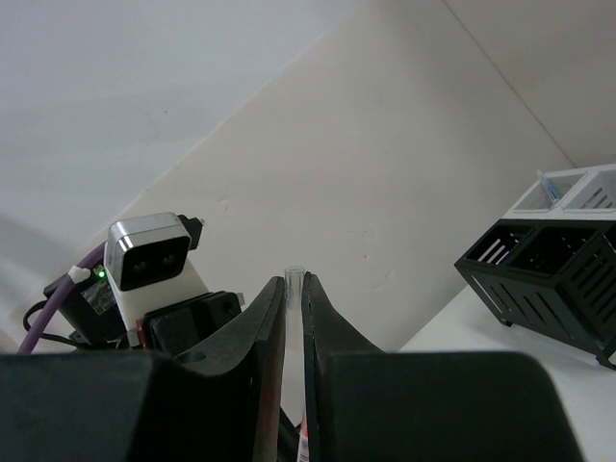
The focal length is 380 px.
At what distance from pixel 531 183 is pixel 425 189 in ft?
0.768

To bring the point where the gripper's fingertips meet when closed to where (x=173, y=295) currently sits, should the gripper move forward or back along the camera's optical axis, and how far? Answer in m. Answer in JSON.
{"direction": "forward", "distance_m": 0.103}

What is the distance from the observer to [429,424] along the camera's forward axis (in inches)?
1.16

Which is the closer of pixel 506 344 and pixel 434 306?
pixel 506 344

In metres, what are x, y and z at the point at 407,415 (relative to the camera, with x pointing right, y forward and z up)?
(0.008, 0.030, -0.014)

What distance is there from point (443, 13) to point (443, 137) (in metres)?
0.248

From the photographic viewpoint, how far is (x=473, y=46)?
76.8 cm

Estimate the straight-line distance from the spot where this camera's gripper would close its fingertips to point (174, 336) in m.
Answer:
0.110

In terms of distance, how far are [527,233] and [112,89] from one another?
73.6 cm

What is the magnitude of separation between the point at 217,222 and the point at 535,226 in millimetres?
526

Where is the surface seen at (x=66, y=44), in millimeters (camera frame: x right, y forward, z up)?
(-444, 687, 345)

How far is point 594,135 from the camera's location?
0.704 m

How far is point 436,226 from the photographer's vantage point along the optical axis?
30.41 inches

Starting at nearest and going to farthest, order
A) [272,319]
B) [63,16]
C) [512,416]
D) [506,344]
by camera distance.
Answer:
[512,416] < [272,319] < [506,344] < [63,16]

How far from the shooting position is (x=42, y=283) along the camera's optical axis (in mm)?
699

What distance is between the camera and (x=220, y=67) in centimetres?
72.2

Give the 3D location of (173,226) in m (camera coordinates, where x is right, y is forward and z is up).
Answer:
(-0.083, 0.231, 0.004)

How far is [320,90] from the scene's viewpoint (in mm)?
737

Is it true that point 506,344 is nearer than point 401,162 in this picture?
Yes

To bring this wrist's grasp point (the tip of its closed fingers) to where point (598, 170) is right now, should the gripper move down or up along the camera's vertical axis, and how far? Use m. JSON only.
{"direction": "up", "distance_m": 0.102}

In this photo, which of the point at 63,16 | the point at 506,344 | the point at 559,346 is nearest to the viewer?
the point at 559,346

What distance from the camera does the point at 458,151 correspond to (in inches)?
30.39

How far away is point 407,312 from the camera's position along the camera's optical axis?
77.2cm

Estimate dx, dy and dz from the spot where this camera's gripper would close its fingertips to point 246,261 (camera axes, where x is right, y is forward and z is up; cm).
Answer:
(-11.6, 58.4, -3.4)

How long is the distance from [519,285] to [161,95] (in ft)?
2.207

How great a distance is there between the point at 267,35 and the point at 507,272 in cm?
60.2

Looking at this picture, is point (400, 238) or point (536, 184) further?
point (400, 238)
